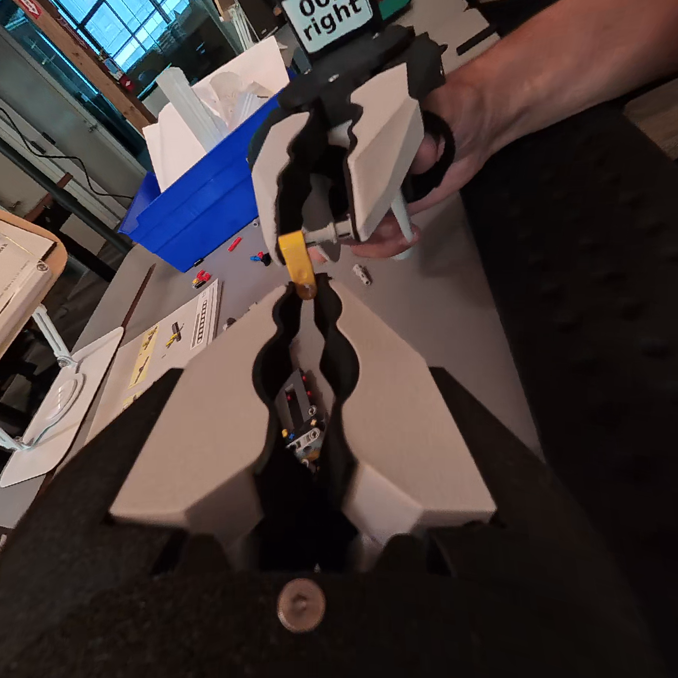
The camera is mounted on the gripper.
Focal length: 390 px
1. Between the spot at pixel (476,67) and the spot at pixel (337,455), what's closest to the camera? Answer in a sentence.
Of the two, the spot at pixel (476,67) and the spot at pixel (337,455), the one nearest the camera is the spot at pixel (337,455).
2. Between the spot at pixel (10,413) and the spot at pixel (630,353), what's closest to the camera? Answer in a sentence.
Of the two, the spot at pixel (10,413) and the spot at pixel (630,353), the one nearest the camera is the spot at pixel (630,353).
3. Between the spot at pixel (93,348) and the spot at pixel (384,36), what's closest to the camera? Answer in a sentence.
Of the two, the spot at pixel (93,348) and the spot at pixel (384,36), the one nearest the camera is the spot at pixel (384,36).
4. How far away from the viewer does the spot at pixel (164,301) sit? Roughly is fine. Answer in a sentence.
The spot at pixel (164,301) lies at roughly 21 in from the camera.
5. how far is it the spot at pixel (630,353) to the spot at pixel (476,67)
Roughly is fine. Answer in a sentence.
Between the spot at pixel (630,353) and the spot at pixel (476,67), the distance is 7 in.
